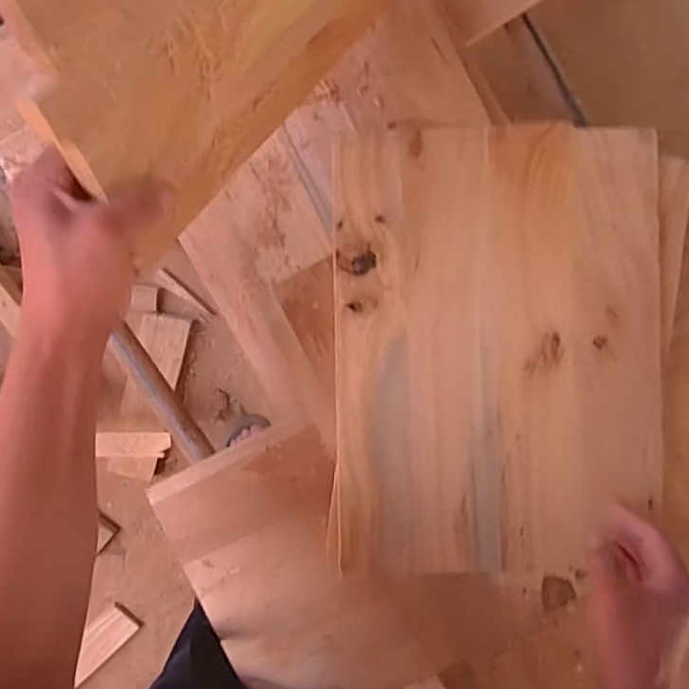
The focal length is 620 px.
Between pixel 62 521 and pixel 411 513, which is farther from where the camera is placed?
pixel 411 513

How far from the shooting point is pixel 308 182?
623 millimetres

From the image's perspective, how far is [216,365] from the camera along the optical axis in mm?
1257

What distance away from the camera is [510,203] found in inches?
23.06

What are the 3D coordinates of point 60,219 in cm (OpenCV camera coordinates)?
(-15.7, -6.8, 33.4)

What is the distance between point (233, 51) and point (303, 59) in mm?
83

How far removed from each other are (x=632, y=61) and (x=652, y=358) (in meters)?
1.03

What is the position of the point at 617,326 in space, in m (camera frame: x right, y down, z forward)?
(0.247, -0.014, 0.586)

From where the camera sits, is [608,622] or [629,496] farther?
[629,496]

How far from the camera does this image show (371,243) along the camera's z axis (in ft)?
1.87

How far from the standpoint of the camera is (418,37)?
642mm

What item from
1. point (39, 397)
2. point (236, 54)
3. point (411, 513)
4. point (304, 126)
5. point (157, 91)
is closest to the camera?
point (39, 397)

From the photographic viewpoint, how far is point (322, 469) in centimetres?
60.7

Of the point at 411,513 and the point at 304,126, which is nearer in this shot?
the point at 411,513

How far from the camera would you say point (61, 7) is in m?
0.31

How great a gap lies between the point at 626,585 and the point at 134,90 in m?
0.48

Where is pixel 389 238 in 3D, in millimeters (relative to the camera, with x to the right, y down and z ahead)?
(39, -95, 573)

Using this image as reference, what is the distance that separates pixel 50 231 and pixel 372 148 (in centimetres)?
33.3

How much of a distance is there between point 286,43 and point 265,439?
352 mm

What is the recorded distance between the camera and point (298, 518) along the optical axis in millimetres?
604

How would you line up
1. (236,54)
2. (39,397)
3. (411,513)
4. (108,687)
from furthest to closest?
1. (108,687)
2. (411,513)
3. (236,54)
4. (39,397)

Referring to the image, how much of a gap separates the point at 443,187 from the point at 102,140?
326 millimetres

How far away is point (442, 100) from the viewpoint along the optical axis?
64.0 centimetres
